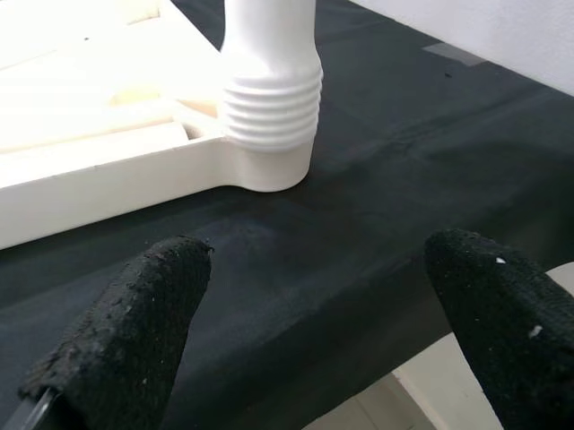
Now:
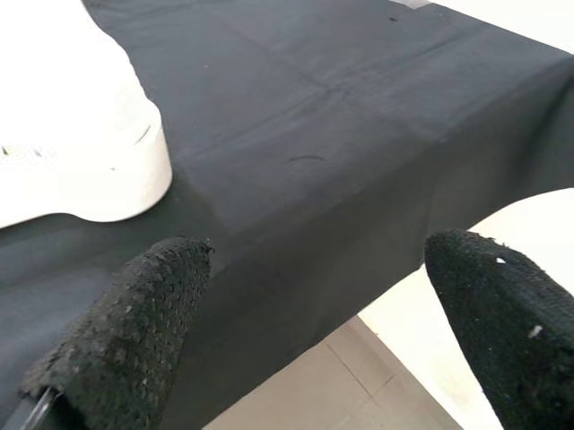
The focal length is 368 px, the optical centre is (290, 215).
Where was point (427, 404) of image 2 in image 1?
out of view
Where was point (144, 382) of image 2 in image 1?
on the gripper
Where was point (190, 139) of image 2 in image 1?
hidden
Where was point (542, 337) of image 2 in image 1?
on the gripper
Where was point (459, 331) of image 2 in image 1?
on the gripper
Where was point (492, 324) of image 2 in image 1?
on the gripper
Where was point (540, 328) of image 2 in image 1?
on the gripper
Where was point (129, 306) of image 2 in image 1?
on the gripper
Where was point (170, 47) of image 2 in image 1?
hidden
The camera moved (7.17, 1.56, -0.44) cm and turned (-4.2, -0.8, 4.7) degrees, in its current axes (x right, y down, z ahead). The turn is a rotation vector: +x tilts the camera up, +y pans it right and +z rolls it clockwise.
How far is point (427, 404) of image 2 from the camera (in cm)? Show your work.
In image 1: out of view, so can't triangulate
Estimated depth ≈ 77.0 cm
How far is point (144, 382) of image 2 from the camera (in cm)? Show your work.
In image 1: it moves with the camera, so can't triangulate
Estimated depth ≈ 6.3 cm
